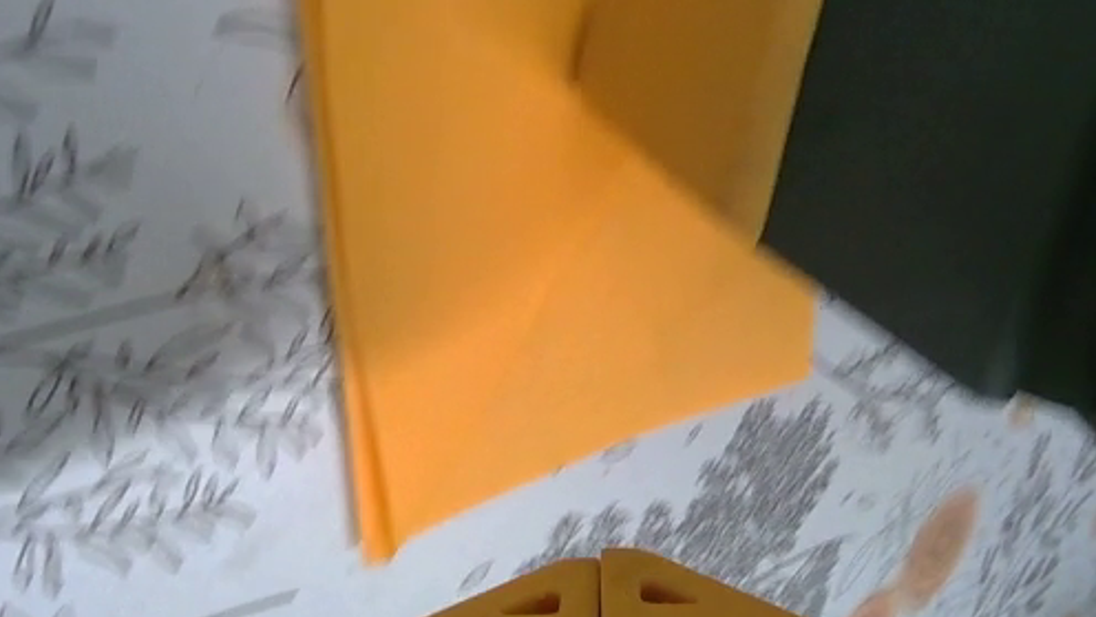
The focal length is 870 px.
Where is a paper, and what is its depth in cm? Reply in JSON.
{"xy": [551, 142], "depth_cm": 12.5}
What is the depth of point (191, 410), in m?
0.104
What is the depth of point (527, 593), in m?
0.081
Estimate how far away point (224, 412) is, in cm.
10.7
